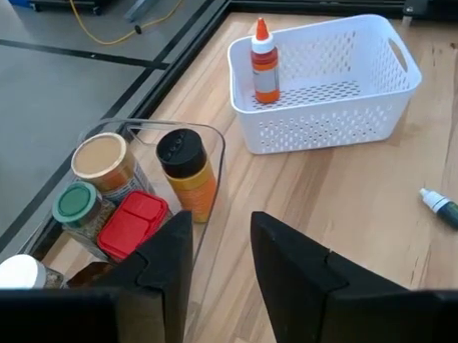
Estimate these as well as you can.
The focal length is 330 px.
Measuring distance in pixels from the image's bottom edge, which of the orange-red bottle @ (264, 47) or the black lid @ (181, 153) is closer?
[1] the black lid
[2] the orange-red bottle
Answer: 1
To widen the gap between the green-lidded jar @ (83, 210) and the black lid @ (181, 153), which way in the picture should the green-lidded jar @ (83, 210) be slid, left or right?
[1] right
[2] left
Answer: 2
After the wrist spins the camera half a turn around its viewing axis, where would the black lid @ (181, 153) be relative to the green-lidded jar @ (83, 210): left or right?
[1] right
[2] left
Answer: 2
If the tan-lidded jar @ (105, 165) were slid sideways to the nearer side edge of the photo, which edge would it reach, right or left?
[1] left
[2] right
Answer: 1
If a gradient fades the image to black at its bottom edge, which of the red lid @ (132, 225) or the orange-red bottle @ (264, 47) would be dimmed more?
[1] the orange-red bottle
[2] the red lid
Answer: 2
Which way should the gripper move sideways to bump into the red lid @ (132, 225), right or left, from the camera's view?
[1] left
[2] right
Answer: 1
